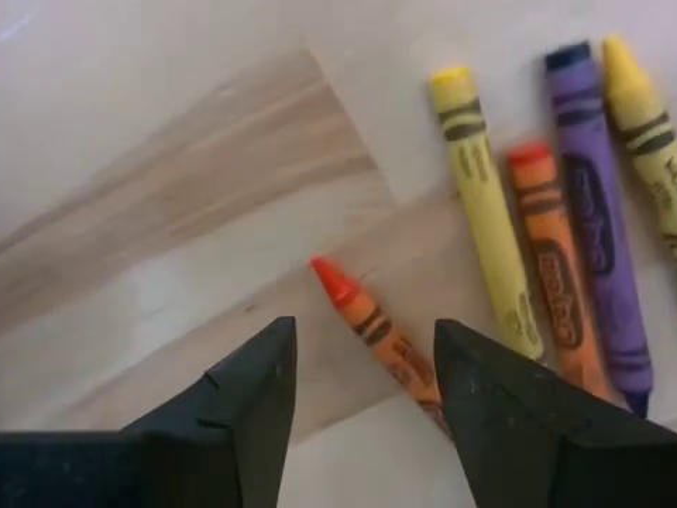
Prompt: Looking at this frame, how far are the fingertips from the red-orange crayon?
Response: roughly 0.5 centimetres

